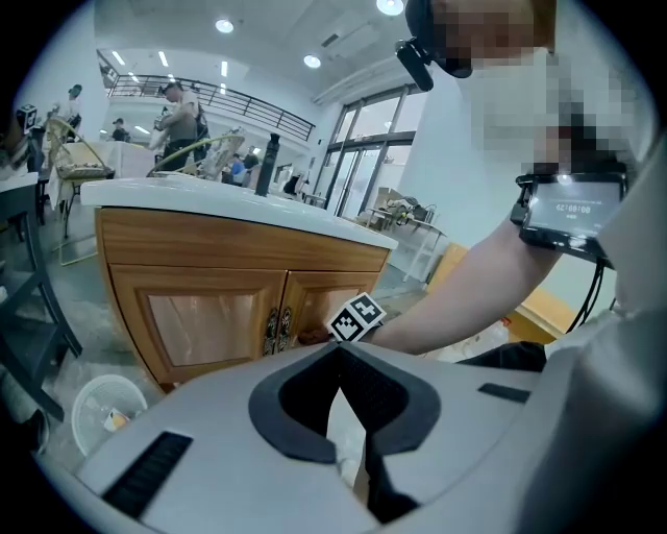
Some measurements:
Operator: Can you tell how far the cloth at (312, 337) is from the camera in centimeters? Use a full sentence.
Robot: Along the camera's viewing axis, the cloth at (312, 337) is 36.3cm out.
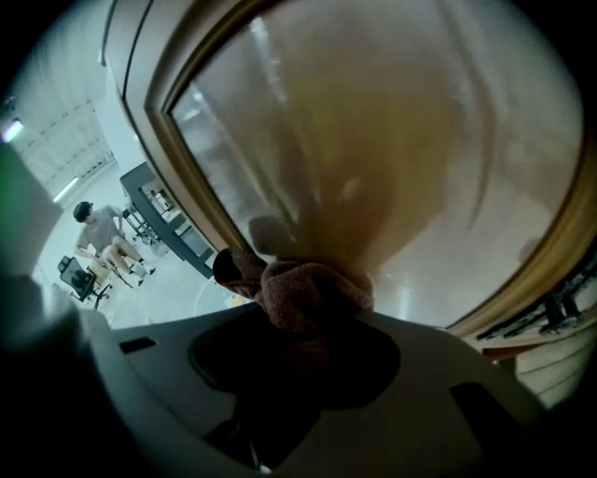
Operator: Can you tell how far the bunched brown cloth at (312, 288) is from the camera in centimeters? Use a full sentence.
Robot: Along the camera's viewing axis, the bunched brown cloth at (312, 288) is 7.6cm out.
